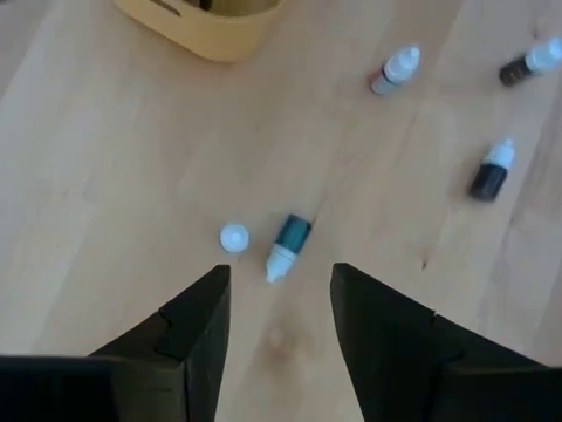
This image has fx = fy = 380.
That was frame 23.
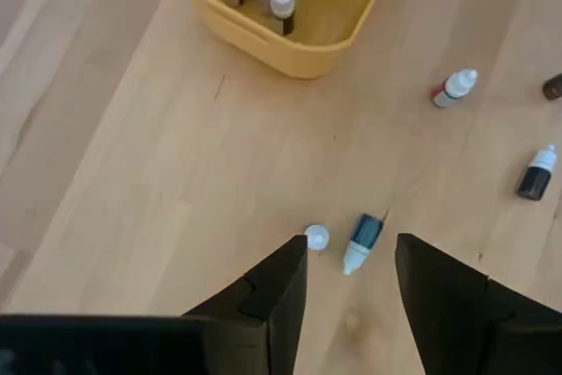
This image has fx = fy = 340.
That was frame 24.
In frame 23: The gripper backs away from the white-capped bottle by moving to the left.
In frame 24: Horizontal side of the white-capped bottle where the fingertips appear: left
